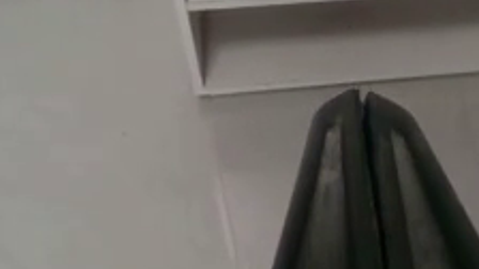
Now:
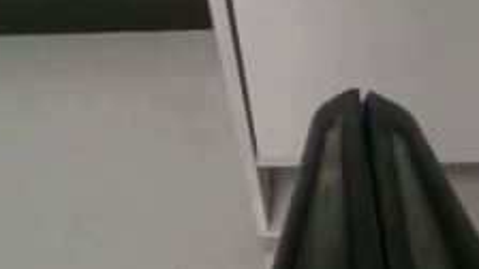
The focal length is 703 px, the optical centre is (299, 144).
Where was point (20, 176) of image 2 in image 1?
out of view
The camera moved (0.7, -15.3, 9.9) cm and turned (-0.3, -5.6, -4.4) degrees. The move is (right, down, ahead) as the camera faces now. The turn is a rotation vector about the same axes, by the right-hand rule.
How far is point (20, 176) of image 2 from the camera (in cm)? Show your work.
Match in image 1: out of view, so can't triangulate
Estimated depth ≈ 73.5 cm
